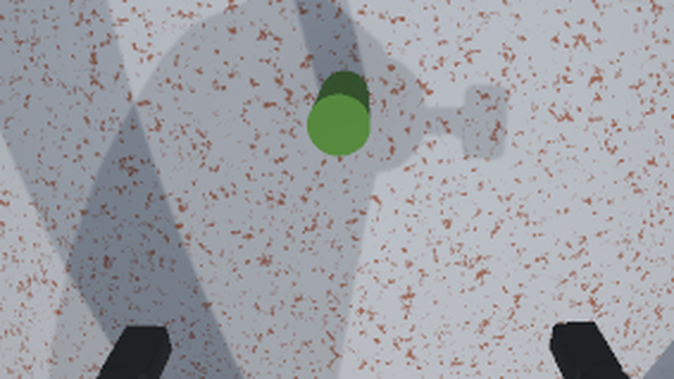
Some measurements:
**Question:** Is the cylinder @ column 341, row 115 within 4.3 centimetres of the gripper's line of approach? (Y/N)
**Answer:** Y.

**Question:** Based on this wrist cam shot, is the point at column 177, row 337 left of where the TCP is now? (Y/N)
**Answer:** Y.

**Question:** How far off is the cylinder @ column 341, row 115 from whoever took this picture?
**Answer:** 18 centimetres.

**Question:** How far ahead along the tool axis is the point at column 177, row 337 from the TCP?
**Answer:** 15 centimetres.

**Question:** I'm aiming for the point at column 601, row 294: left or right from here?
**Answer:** Right.

